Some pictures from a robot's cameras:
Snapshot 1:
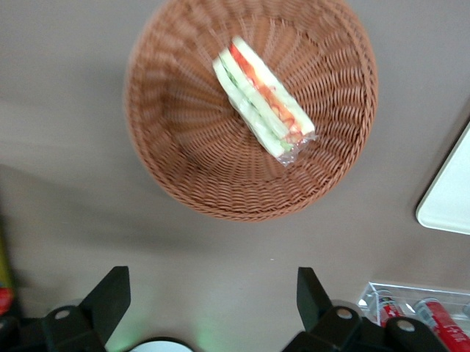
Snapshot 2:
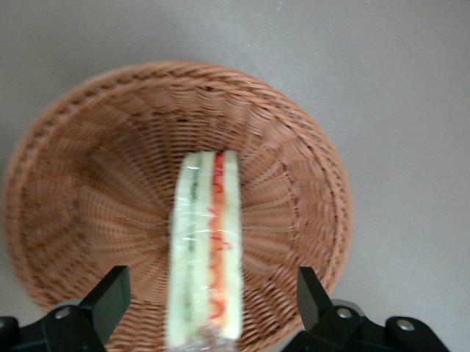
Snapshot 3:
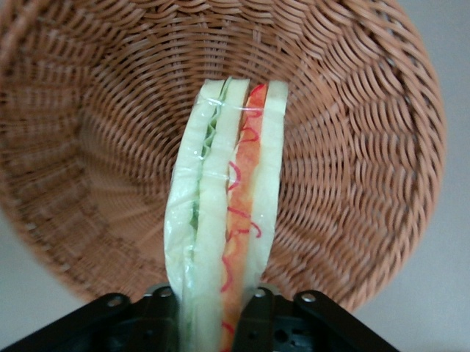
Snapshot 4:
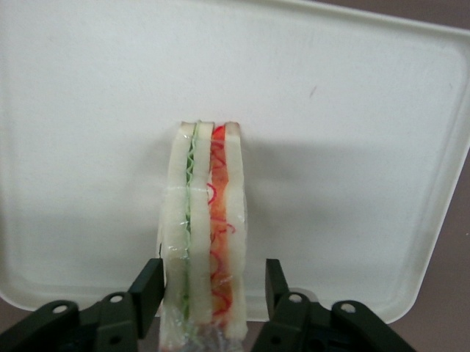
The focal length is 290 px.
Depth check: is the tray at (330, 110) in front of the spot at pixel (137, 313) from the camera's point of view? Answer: No
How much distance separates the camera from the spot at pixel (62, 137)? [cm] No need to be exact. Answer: Approx. 21 centimetres
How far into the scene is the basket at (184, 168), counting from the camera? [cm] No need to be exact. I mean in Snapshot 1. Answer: Approx. 39 centimetres
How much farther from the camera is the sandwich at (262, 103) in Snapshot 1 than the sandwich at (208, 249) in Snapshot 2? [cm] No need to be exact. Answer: 8 centimetres
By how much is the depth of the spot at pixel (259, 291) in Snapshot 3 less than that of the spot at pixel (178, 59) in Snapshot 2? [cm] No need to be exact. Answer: 13 centimetres
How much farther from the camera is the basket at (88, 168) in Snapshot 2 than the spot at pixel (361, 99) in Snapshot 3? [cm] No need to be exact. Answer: 8 centimetres
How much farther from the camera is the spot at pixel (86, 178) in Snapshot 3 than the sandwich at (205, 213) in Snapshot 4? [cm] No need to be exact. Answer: 7 centimetres
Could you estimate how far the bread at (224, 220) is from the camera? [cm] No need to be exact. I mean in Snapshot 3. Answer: Approx. 12 centimetres
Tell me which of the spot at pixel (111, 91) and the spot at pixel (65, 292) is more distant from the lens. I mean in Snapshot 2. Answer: The spot at pixel (65, 292)
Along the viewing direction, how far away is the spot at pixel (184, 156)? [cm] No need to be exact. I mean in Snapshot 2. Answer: Approx. 26 centimetres
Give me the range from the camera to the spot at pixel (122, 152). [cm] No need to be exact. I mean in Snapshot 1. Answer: Approx. 40 centimetres
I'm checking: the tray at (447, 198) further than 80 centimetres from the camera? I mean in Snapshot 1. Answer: No
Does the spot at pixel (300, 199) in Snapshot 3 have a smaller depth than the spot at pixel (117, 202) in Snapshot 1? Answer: Yes
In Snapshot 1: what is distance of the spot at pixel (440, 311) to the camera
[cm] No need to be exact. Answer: Approx. 55 centimetres
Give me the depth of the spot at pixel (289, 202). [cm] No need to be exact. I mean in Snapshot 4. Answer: Approx. 24 centimetres
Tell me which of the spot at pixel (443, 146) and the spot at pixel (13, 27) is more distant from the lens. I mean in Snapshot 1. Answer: The spot at pixel (443, 146)
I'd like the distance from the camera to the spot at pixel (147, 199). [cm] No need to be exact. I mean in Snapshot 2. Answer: Approx. 27 centimetres
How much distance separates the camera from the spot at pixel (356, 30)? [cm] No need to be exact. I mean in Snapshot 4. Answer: Approx. 21 centimetres
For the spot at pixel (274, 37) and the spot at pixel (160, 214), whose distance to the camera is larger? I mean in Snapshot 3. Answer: The spot at pixel (160, 214)
